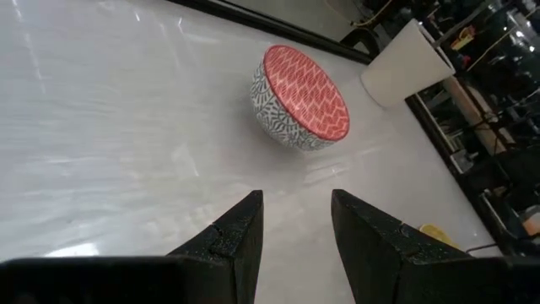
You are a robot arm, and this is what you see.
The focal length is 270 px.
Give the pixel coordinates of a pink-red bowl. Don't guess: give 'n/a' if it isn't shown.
(x=301, y=100)
